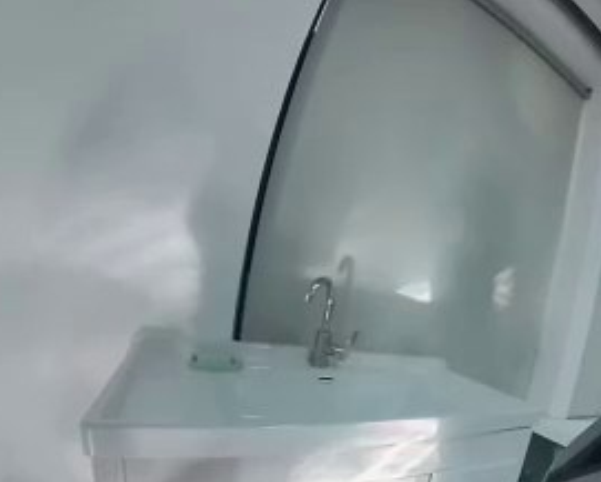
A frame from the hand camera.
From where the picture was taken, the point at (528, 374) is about 141.0 cm away.
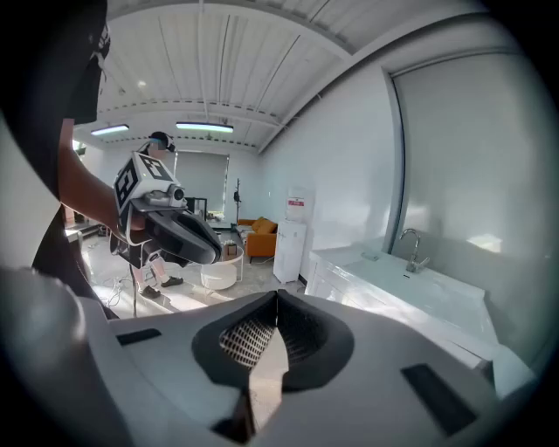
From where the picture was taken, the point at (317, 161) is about 157.6 cm away.
